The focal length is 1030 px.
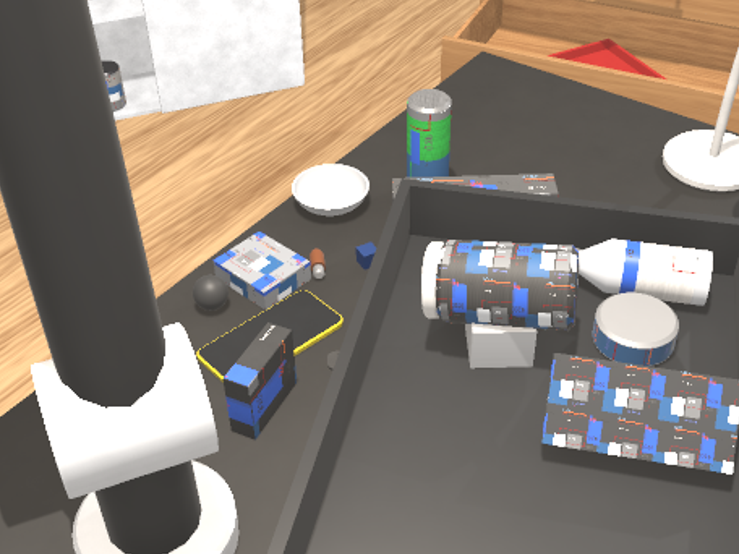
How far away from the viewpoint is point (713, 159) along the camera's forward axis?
132.6 centimetres

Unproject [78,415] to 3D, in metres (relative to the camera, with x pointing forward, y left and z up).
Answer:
(0.745, 0.212, -0.101)

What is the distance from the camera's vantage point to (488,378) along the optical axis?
3.484 ft

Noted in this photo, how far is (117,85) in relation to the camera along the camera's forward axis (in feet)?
8.490

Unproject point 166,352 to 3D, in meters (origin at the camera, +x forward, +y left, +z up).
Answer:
(0.778, 0.155, -0.057)

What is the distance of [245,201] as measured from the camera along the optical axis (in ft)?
7.670

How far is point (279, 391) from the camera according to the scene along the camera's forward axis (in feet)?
3.376

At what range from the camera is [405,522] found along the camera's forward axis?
92.8 cm

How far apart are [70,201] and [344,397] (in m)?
0.399

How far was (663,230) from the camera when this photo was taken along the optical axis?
1159 mm

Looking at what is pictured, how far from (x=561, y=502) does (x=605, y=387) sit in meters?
0.114

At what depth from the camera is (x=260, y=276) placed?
1153mm

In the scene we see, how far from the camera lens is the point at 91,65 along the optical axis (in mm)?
639

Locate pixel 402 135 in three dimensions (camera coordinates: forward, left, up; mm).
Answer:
(1416, -45, 194)
